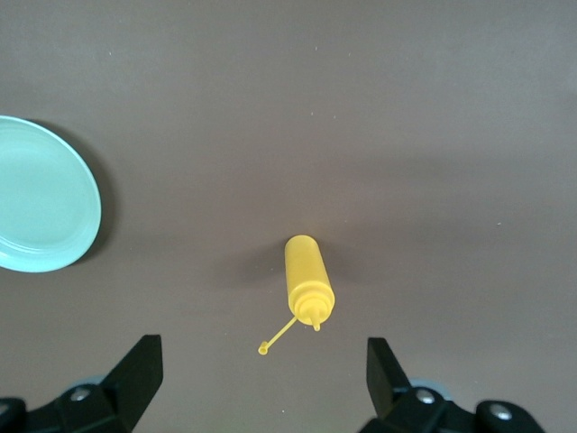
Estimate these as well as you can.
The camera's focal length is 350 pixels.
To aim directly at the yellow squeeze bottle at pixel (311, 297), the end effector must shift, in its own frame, down.
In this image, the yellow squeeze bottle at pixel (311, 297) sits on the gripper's right.
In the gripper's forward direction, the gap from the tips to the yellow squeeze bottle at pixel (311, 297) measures 18.0cm.
